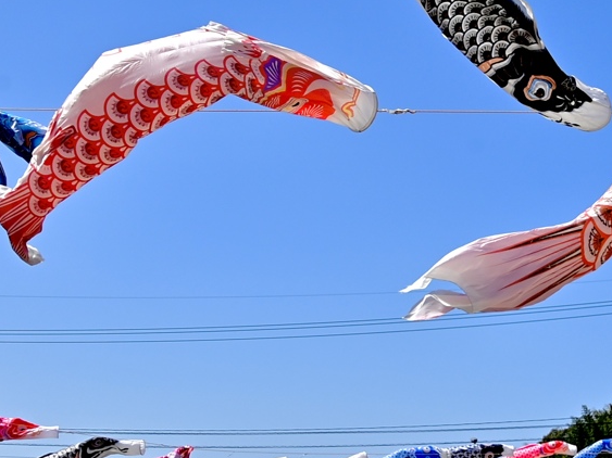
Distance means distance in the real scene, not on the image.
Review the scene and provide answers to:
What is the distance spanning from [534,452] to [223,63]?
87.8 feet

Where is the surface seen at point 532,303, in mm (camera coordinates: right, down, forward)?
(1202, 396, 6759)

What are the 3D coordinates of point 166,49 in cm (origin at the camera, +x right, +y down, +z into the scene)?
(-100, -129, 922)

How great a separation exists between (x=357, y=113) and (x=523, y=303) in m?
3.22

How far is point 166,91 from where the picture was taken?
9139mm

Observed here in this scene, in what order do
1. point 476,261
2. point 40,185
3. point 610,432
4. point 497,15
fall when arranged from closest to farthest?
point 476,261 < point 497,15 < point 40,185 < point 610,432

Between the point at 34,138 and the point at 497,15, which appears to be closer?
the point at 497,15

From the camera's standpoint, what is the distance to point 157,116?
9231 millimetres

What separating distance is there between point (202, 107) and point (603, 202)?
10.6 ft

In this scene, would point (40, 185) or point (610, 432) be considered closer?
point (40, 185)

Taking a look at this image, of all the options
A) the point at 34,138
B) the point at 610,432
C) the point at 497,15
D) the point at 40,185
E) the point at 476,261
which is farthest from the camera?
the point at 610,432

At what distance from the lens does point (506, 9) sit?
26.7 feet

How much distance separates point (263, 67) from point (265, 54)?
97mm

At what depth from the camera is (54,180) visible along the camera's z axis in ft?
31.7

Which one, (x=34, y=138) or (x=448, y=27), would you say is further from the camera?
(x=34, y=138)

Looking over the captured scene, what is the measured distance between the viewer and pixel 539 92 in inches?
320

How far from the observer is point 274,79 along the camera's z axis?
9.36 meters

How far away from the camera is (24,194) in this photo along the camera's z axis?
9.81 m

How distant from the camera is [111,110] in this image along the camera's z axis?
30.1ft

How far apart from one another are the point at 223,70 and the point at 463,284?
3334 millimetres

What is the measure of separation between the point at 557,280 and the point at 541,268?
0.15 meters

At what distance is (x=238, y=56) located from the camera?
9.20m

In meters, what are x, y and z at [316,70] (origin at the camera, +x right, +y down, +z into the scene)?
(0.08, -1.16, 9.37)
